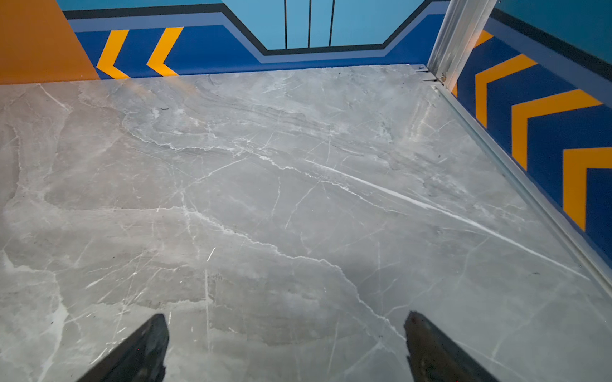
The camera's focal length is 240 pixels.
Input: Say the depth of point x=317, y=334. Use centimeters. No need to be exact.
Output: 16 cm.
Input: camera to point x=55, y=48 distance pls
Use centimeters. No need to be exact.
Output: 35 cm.
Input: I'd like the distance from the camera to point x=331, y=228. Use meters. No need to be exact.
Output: 0.21 m.
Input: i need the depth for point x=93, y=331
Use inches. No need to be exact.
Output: 6 in.
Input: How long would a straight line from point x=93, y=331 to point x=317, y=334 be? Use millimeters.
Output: 148 mm.
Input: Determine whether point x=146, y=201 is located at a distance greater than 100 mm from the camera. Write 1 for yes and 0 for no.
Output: 1
